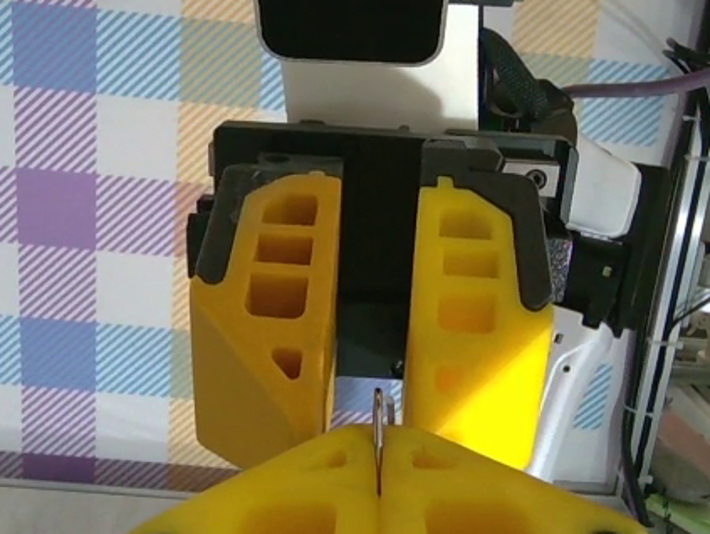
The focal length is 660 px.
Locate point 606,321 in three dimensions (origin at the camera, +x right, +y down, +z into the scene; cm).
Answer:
(18.3, 3.9, 47.9)

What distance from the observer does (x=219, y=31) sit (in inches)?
26.62

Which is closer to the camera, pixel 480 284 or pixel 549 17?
pixel 480 284

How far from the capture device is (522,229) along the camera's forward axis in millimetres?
134

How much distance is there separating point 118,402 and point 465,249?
0.767 m

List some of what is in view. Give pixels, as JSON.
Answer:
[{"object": "keyring", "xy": [378, 418]}]

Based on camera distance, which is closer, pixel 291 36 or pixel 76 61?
pixel 291 36

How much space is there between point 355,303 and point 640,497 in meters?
0.747

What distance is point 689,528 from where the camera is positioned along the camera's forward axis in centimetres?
74.7

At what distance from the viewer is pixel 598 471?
0.830m

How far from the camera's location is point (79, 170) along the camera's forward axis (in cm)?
72.8

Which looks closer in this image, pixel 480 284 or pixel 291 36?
pixel 480 284

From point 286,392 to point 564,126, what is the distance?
237 millimetres

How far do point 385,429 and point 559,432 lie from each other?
42.1 cm

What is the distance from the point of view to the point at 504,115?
282mm

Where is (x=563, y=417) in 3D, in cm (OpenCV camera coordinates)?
(14.8, 10.6, 47.2)

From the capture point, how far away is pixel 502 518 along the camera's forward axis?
0.073 meters

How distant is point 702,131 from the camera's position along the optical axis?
67.7cm
